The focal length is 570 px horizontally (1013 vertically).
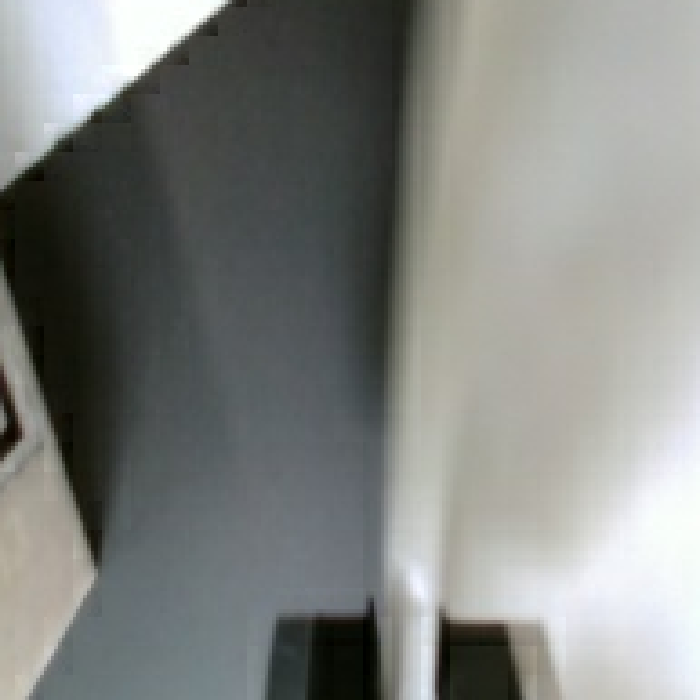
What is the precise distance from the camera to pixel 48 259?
106 millimetres

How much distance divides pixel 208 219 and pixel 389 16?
3.6cm

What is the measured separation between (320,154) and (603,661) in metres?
0.08

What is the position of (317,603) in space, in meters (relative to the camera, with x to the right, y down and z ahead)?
(-0.006, 0.027, 0.110)

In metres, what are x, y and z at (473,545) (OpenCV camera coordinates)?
(0.025, 0.022, 0.114)

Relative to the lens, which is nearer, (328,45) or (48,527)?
(328,45)

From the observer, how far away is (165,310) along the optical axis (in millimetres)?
103

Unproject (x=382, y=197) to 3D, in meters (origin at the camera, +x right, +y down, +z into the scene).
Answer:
(0.005, -0.014, 0.091)

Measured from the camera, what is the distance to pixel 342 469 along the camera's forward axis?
0.10 meters

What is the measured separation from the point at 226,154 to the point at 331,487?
3.8cm

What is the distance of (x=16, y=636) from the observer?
9.9 centimetres

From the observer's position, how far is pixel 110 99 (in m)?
0.10

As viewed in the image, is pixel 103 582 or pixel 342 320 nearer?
pixel 342 320

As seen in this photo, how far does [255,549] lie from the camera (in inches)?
4.35

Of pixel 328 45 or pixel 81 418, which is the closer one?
pixel 328 45

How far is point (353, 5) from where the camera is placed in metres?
0.09

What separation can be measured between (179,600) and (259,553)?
19 millimetres

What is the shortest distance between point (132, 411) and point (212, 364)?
18 millimetres

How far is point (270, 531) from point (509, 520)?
0.153 feet

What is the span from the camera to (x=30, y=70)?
98mm

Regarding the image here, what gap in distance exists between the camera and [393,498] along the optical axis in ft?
0.37
